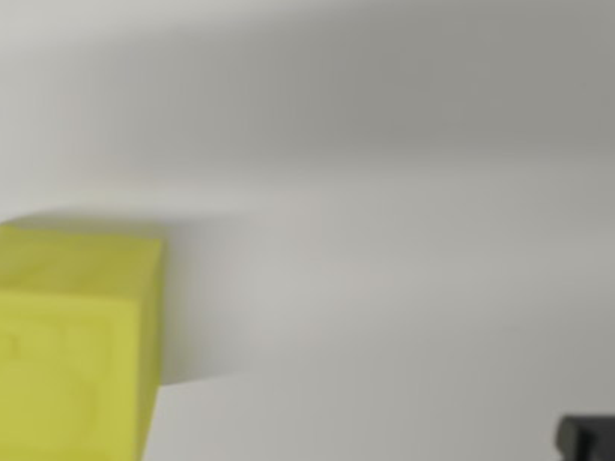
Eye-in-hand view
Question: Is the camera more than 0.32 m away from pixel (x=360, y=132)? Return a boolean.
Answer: false

